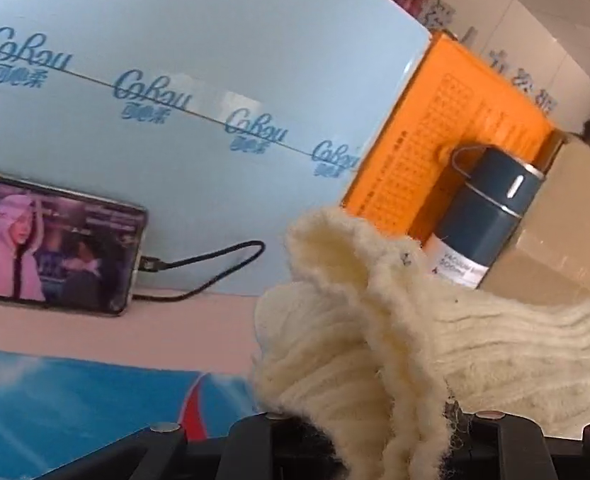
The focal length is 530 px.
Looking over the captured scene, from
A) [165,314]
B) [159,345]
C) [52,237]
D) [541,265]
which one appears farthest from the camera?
[541,265]

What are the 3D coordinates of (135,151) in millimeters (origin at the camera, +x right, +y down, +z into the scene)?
(-104, -57, 327)

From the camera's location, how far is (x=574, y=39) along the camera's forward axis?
450.4 cm

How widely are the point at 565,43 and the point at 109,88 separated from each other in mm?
5693

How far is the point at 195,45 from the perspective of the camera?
0.31 m

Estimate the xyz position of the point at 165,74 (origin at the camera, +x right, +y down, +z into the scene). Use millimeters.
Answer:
(-83, -102, 313)

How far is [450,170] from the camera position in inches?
19.86

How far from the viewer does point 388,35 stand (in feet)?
1.30

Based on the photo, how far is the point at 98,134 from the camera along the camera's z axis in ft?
1.00

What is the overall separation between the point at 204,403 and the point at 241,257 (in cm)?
15.4

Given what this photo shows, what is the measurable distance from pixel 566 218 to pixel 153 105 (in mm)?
449

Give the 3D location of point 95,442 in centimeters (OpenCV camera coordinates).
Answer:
(-10.2, 9.6, 23.4)

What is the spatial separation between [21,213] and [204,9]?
163mm

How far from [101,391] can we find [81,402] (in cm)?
1.8

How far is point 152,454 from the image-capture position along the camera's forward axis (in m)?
0.09

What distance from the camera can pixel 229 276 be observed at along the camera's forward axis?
436 mm

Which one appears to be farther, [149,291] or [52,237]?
[149,291]

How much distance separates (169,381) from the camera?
30.7cm

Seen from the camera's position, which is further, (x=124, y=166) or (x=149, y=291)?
(x=149, y=291)

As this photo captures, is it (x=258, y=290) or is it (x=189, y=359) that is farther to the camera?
(x=258, y=290)

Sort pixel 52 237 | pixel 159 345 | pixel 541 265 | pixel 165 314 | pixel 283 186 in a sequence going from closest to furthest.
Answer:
pixel 52 237, pixel 159 345, pixel 165 314, pixel 283 186, pixel 541 265

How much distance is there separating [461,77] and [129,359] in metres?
0.37

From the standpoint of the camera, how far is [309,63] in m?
0.37
